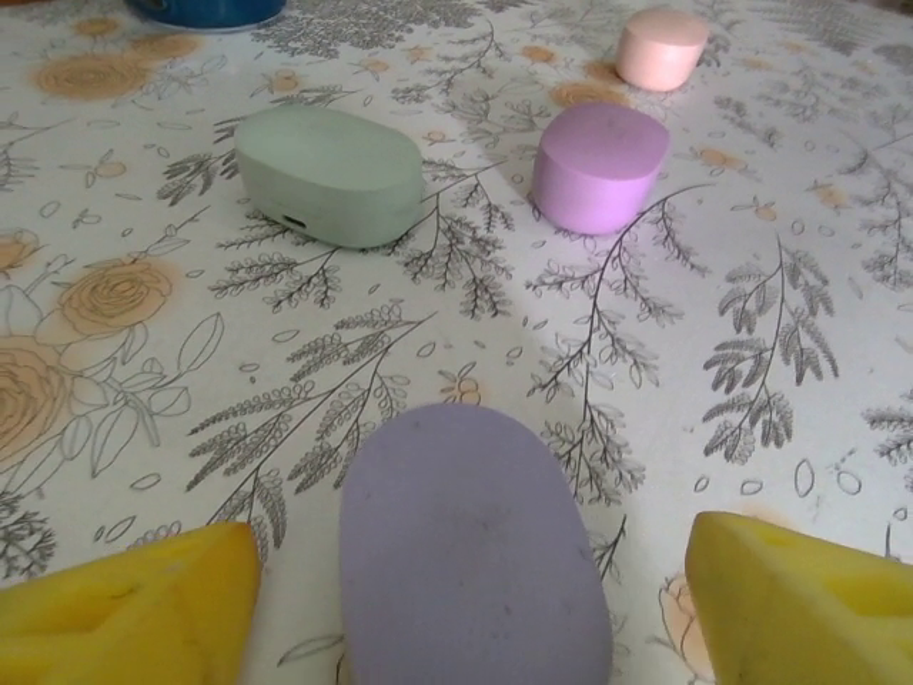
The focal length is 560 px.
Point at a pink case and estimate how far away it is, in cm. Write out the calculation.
Location: (659, 47)
Edges: (621, 40), (698, 59)
Apparent size = sqrt((698 - 621)^2 + (59 - 40)^2) = 79 px
True size: about 3.9 cm
Distance from the camera = focal length * true size / apparent size = 560 * 3.9 / 79 = 27.6 cm
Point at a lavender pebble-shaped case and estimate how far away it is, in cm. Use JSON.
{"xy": [471, 548], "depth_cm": 8.8}
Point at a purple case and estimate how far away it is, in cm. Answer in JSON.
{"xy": [599, 163], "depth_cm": 17.4}
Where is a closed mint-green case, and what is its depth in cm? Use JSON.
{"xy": [330, 174], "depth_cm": 15.6}
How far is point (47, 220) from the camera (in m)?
0.166
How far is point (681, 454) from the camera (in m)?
0.133
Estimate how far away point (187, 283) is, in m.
0.155
